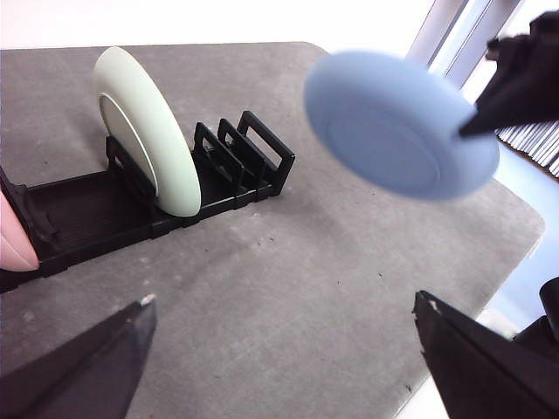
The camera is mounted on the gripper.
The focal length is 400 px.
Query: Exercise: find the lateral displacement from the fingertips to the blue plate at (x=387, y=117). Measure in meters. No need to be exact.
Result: It comes to 0.09 m right.
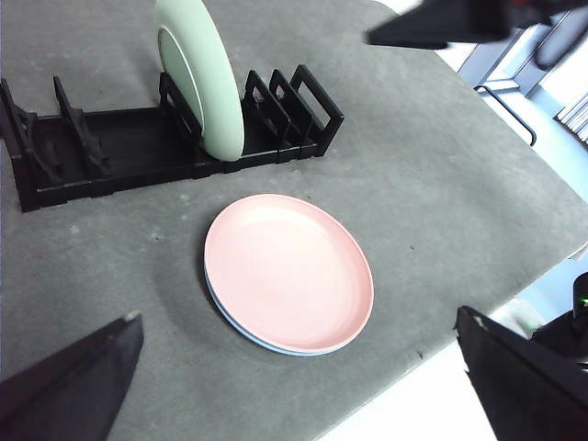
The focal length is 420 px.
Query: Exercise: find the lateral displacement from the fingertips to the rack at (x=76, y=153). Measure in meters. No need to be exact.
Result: It comes to 0.26 m left.
